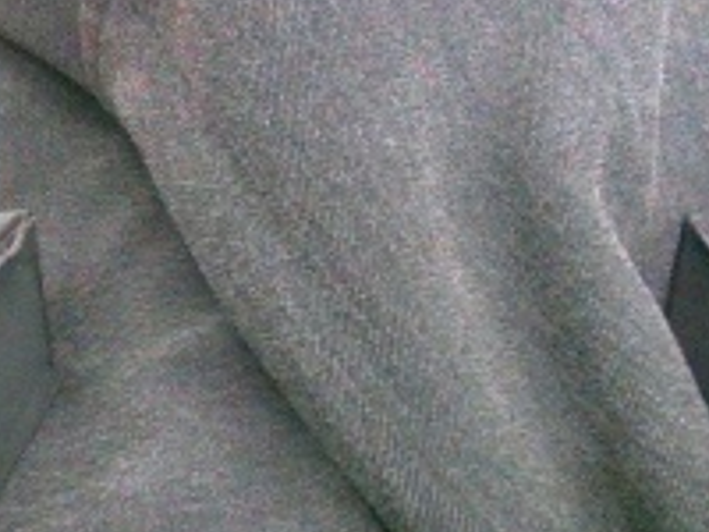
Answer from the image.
**Given 20 centimeters, is the knit cloth seen at (x=441, y=58) nearer the camera than that? Write 1 for yes and 0 for no.**
1

**What's the distance to the spot at (x=97, y=40) from the camera position, in cm? Reply in plain English.**
Roughly 9.2 centimeters from the viewpoint.

**Depth of the spot at (x=590, y=136) from the viewer, in cm? Reply in plain English.**
Maybe 9.7 centimeters.

**If I'm looking through this camera, how far away is the spot at (x=37, y=516), in cm? Reply in plain English.**
I'd say 8.5 centimeters.

